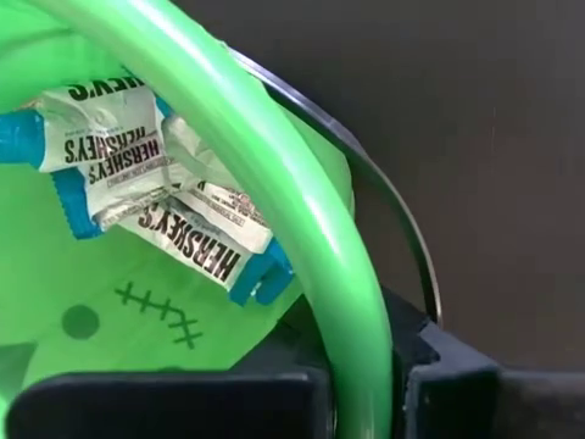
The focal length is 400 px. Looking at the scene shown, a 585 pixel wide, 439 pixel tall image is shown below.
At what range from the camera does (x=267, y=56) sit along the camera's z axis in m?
0.185

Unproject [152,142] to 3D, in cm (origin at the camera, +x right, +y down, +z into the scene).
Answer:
(-4.5, -2.5, 13.0)

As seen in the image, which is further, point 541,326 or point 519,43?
point 541,326

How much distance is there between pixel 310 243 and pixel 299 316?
0.069 feet

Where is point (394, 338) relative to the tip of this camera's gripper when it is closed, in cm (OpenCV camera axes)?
(0.2, 0.2, -4.2)

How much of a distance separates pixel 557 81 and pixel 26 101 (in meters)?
0.190

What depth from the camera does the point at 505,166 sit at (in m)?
0.167

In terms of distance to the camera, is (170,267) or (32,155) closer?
(32,155)

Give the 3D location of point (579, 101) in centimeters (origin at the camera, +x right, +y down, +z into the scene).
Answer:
(11.2, -4.6, 14.9)

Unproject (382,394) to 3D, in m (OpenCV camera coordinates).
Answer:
(0.015, 0.029, 0.066)

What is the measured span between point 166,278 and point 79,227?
5.1 cm

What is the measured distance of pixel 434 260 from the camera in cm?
19.4

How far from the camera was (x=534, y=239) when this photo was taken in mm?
174

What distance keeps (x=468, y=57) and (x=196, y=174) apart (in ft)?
0.385

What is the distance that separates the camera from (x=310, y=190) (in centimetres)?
6.1

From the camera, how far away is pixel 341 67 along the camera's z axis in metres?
0.175

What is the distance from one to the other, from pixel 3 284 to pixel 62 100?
3.15 inches

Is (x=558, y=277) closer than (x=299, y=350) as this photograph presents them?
No

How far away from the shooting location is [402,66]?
16.6 centimetres

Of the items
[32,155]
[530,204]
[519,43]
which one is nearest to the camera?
[32,155]

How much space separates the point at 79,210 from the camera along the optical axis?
0.125 metres

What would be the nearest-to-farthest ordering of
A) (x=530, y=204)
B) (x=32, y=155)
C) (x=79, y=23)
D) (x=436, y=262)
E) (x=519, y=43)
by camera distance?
(x=79, y=23), (x=32, y=155), (x=519, y=43), (x=530, y=204), (x=436, y=262)

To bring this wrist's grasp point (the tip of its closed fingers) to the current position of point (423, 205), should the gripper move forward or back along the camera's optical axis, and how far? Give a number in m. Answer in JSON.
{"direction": "forward", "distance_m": 0.078}

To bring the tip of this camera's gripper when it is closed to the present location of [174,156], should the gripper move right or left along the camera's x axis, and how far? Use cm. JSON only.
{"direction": "left", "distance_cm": 5.4}

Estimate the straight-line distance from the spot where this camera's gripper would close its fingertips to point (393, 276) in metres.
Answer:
0.099

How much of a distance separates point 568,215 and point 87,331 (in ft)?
0.682

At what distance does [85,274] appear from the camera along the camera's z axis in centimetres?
16.4
